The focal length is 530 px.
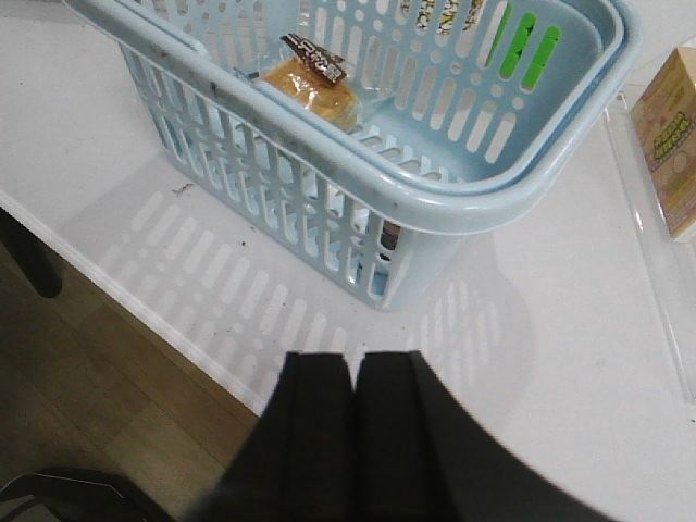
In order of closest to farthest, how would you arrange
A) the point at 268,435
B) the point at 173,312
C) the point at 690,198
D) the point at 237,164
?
the point at 268,435
the point at 237,164
the point at 173,312
the point at 690,198

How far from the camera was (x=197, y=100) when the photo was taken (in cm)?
32.7

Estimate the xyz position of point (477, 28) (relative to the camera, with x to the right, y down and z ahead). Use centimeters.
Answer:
(9.6, -15.7, 38.7)

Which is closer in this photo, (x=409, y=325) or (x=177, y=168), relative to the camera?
(x=409, y=325)

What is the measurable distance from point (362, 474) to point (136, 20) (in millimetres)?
273

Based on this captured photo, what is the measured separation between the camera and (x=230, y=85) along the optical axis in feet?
0.846

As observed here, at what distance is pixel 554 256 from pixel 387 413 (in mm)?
395

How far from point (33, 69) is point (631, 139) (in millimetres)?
576

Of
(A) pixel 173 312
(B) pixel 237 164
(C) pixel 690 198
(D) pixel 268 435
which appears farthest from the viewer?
(C) pixel 690 198

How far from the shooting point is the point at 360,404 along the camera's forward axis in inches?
3.88

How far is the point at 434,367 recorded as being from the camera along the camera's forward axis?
389mm

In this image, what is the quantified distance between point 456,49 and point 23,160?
14.31 inches

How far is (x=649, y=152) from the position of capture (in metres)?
0.499

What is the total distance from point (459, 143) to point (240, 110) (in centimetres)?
25.1

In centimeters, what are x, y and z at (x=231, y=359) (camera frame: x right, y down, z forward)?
(-8.0, 7.8, 37.7)

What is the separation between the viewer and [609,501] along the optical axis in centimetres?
35.1

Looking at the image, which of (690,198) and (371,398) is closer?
(371,398)

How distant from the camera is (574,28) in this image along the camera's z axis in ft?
1.140

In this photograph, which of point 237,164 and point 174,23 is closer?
point 237,164

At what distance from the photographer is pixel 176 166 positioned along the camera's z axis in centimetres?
45.3

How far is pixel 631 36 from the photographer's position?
1.019ft

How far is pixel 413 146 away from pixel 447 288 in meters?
0.142

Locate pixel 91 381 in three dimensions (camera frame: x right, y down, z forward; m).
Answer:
(-0.557, 0.293, 1.190)
